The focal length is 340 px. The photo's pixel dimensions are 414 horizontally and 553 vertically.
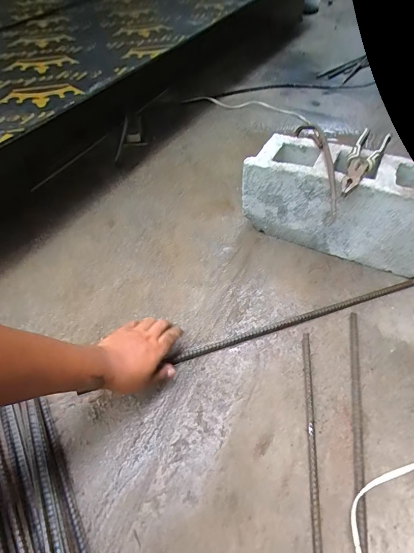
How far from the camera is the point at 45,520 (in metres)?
0.426

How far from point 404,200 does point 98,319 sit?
0.586m

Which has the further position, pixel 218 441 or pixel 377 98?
pixel 377 98

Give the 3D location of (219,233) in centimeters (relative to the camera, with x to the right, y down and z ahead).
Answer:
(2.9, -10.0, 79.3)

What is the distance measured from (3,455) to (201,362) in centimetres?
31.4

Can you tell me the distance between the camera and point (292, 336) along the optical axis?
617mm

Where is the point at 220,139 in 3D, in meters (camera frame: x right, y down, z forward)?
(0.044, -0.435, 1.074)

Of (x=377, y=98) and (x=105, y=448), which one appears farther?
(x=377, y=98)

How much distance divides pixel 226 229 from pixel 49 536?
0.624 metres

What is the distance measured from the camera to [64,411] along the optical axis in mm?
537

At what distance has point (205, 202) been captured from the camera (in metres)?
0.869

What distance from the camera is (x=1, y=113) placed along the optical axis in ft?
2.198

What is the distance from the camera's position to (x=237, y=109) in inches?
46.06

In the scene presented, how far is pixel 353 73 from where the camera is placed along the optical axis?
4.471ft

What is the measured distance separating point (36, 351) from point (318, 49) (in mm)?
1687

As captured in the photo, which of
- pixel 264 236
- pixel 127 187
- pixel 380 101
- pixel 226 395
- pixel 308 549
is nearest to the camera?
pixel 308 549

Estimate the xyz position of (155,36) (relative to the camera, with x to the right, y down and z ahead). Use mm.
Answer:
(-141, -655, 926)

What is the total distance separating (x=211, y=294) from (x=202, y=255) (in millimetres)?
108

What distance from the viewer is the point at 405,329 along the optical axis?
622 mm

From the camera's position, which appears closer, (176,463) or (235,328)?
(176,463)

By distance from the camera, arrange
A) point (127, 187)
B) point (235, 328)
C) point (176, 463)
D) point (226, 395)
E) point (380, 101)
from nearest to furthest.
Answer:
1. point (176, 463)
2. point (226, 395)
3. point (235, 328)
4. point (127, 187)
5. point (380, 101)

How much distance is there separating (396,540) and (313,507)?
10.9 centimetres

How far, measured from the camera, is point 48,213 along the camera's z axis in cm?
90.5
